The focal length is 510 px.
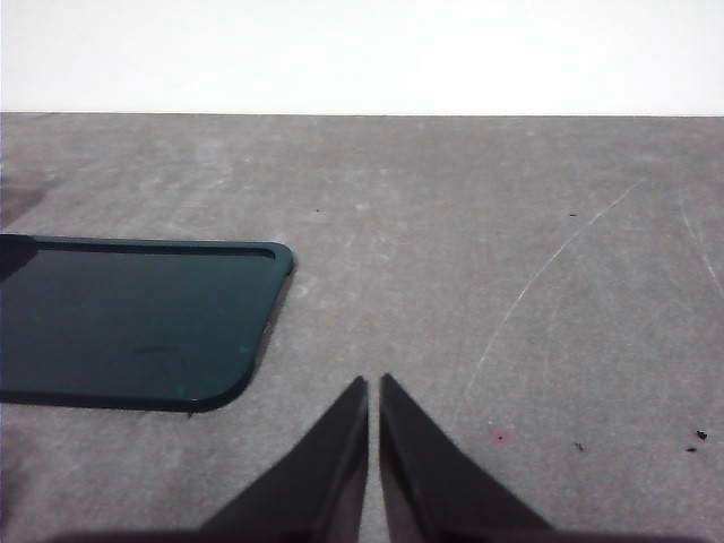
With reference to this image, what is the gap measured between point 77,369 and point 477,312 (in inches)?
9.46

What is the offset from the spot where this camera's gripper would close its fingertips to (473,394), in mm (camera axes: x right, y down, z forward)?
(54, 37, 149)

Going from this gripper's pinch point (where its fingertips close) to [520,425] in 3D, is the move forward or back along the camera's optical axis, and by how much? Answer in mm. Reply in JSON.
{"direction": "forward", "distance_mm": 132}

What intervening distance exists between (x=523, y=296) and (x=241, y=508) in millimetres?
300

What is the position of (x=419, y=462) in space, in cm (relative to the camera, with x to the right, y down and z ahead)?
(0.8, 3.1, 8.2)

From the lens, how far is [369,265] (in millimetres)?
382

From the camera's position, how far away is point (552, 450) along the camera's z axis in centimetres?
24.2

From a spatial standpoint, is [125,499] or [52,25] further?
[52,25]

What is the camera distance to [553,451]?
0.793ft

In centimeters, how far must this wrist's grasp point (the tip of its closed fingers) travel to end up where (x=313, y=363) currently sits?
17.6

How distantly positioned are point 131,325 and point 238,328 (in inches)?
2.68

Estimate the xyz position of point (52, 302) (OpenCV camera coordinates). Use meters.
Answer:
(-0.213, 0.022, 0.344)

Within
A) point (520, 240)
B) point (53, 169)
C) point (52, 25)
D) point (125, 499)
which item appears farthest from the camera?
point (52, 25)

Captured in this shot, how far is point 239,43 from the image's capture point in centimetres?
66.0

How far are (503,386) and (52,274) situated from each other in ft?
1.062

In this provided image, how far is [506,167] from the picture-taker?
0.534m

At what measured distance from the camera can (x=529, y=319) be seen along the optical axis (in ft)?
1.066

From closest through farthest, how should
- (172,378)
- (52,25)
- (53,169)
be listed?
1. (172,378)
2. (53,169)
3. (52,25)

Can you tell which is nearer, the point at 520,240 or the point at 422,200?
the point at 520,240

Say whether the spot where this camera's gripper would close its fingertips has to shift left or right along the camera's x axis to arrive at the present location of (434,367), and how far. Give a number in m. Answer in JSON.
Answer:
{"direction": "right", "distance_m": 0.036}

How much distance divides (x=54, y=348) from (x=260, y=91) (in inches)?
19.02

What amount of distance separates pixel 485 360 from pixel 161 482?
17.8cm

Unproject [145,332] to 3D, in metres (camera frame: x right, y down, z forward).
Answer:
(-0.139, 0.038, 0.316)

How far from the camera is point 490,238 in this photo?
41.3cm

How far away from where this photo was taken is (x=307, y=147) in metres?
0.593

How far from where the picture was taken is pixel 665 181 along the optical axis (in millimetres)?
497

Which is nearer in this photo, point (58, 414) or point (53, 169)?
point (58, 414)
